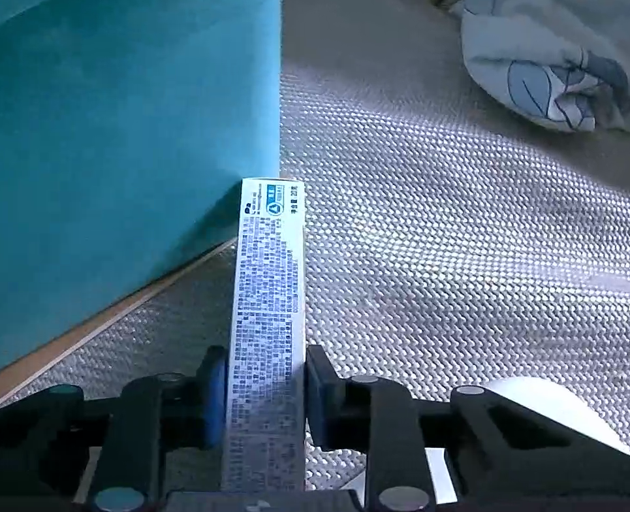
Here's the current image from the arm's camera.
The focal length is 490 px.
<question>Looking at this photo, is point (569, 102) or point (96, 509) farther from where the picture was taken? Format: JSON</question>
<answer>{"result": "point (569, 102)"}</answer>
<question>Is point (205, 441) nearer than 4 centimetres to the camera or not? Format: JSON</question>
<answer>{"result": false}</answer>
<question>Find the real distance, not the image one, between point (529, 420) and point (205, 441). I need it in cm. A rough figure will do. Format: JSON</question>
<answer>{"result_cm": 7}</answer>
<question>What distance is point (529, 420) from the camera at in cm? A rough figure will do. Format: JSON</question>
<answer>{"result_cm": 8}</answer>
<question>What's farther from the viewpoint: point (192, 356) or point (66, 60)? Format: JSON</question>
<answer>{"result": "point (192, 356)"}</answer>
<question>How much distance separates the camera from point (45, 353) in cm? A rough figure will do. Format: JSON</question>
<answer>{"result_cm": 18}</answer>
